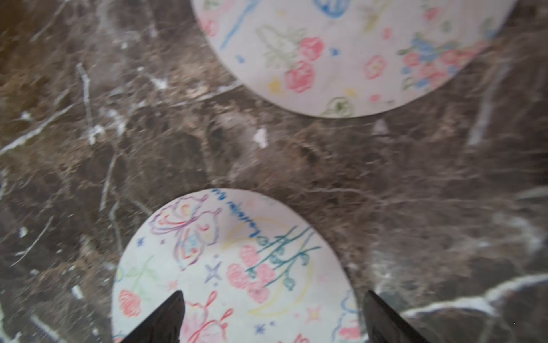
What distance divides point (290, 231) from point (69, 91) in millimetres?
189

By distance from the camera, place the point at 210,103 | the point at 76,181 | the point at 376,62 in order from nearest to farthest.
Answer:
1. the point at 376,62
2. the point at 210,103
3. the point at 76,181

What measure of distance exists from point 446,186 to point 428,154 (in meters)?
0.019

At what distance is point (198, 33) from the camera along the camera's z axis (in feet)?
0.403

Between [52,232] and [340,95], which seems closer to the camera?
[340,95]

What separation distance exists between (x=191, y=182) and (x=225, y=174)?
0.083 ft

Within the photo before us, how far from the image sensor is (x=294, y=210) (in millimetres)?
119

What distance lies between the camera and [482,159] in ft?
0.327

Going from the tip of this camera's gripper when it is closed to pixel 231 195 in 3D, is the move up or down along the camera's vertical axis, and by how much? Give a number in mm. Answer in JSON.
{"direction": "up", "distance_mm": 37}

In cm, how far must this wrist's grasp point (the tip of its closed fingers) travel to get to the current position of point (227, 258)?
4.8

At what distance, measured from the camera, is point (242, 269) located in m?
0.126

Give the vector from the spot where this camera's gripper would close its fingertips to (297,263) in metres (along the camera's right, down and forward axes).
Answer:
(0.011, 0.002, 0.025)

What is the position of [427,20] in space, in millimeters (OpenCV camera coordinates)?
(80, -72, 99)

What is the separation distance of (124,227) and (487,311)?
23.2 cm

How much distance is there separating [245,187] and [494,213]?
13.6 centimetres

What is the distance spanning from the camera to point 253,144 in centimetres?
12.1

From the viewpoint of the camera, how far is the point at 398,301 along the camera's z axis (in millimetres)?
111

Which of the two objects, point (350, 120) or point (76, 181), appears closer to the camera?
point (350, 120)

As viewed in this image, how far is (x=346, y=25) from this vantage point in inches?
4.15

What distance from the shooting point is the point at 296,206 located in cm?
11.9

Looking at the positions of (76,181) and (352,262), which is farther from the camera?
(76,181)

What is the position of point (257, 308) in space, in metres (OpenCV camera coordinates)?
(-0.009, 0.083, 0.126)

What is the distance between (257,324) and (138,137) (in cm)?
14.4

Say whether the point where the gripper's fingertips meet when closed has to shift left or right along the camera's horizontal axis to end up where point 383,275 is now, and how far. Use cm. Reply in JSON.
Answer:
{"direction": "right", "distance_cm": 6.0}

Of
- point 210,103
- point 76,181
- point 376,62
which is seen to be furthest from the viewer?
point 76,181

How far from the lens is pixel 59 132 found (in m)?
0.148

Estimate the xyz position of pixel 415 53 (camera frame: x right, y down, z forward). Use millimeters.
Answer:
(76, -58, 100)
